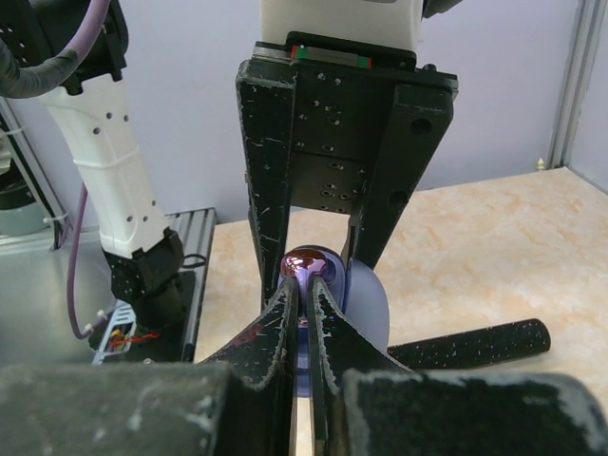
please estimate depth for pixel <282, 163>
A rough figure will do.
approximately 16 cm
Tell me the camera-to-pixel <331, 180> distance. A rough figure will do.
approximately 20 cm
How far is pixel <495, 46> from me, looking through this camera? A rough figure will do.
approximately 73 cm
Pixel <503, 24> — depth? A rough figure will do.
approximately 71 cm
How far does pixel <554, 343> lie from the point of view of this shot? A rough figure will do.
approximately 47 cm
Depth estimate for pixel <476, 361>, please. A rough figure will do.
approximately 44 cm
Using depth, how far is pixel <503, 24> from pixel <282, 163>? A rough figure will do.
approximately 73 cm
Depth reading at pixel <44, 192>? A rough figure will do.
approximately 77 cm
